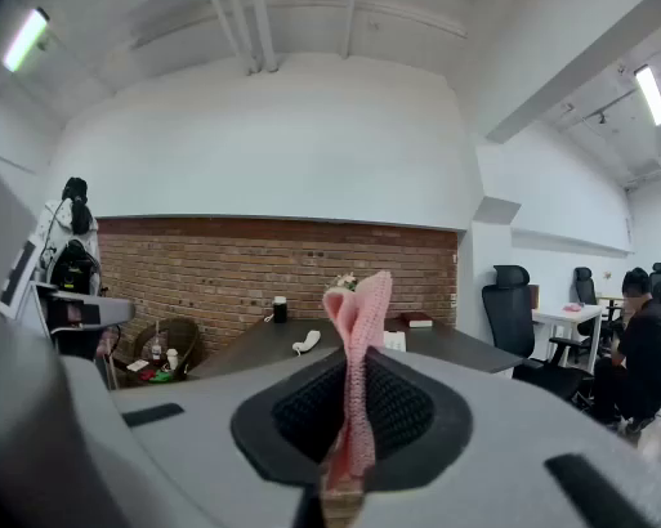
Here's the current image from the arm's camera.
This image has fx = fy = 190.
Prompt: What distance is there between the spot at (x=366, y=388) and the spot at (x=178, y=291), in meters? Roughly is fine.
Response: 1.73 m

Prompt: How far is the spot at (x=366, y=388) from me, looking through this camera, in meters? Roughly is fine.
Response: 0.10 m

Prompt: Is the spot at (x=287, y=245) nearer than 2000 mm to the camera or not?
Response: yes

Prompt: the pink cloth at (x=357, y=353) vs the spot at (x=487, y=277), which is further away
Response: the spot at (x=487, y=277)

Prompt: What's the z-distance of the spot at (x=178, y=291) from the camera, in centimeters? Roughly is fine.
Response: 134 cm

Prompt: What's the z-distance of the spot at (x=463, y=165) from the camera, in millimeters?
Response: 1189 mm

